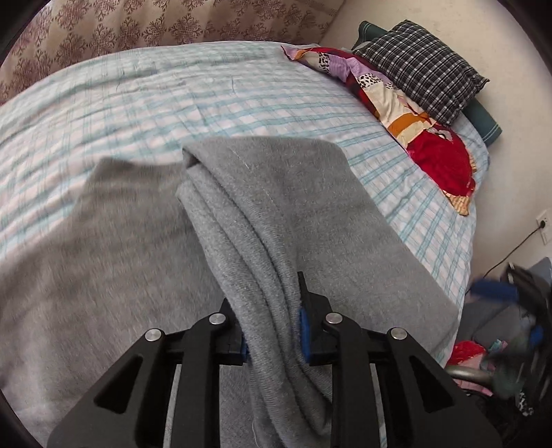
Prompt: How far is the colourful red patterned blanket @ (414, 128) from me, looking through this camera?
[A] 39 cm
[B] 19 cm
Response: [A] 39 cm

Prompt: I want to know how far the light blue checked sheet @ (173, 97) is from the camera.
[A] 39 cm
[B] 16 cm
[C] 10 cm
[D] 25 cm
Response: [D] 25 cm

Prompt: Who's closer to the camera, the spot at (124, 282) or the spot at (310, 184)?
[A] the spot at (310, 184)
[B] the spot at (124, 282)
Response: [B] the spot at (124, 282)

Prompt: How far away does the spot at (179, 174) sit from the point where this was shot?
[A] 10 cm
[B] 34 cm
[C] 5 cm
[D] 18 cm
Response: [D] 18 cm

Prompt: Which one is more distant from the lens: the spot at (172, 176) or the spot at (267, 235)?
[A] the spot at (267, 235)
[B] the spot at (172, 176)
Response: [B] the spot at (172, 176)

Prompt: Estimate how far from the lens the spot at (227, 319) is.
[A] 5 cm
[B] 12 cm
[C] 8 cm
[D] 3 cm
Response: [C] 8 cm

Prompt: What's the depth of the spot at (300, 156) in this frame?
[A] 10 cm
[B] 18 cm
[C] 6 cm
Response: [B] 18 cm

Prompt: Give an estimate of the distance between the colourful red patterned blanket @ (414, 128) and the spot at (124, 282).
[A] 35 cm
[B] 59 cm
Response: [B] 59 cm

